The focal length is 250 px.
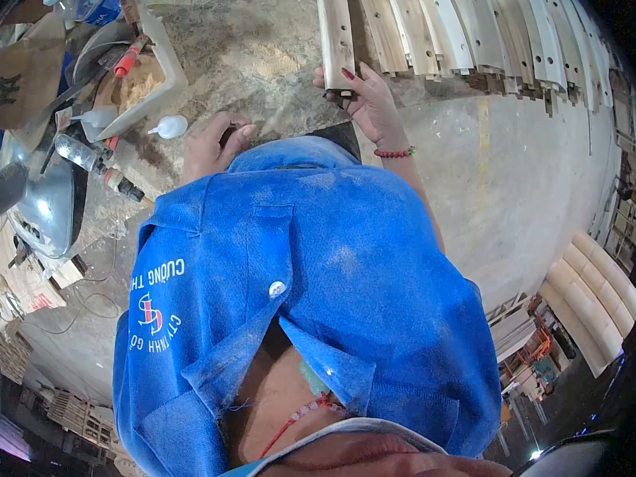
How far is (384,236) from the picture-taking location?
0.519ft

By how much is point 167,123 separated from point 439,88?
0.451 metres

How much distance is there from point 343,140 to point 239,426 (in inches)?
19.92

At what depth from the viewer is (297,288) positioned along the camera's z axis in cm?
14.6

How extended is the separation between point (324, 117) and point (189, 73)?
22.6 centimetres

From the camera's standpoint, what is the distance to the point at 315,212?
16.2 cm

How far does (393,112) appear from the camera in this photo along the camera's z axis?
29.8cm

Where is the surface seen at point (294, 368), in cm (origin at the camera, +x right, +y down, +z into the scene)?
(-1.4, 8.5, 14.3)

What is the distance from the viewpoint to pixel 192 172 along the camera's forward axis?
300 mm

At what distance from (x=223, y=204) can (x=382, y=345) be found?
0.142 meters

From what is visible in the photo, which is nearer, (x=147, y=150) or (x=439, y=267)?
(x=439, y=267)

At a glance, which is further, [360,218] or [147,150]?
[147,150]

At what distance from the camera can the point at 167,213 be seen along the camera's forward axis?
158 millimetres

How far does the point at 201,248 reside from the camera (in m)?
0.149

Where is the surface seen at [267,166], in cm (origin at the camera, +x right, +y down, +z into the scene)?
(-5.7, -8.3, 26.8)

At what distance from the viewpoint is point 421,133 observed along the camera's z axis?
1.315 metres

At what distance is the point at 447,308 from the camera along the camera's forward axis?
0.155m

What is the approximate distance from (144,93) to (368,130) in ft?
1.070

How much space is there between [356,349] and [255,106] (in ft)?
1.132

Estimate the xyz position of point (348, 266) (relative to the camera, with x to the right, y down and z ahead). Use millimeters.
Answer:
(19, 17, 152)
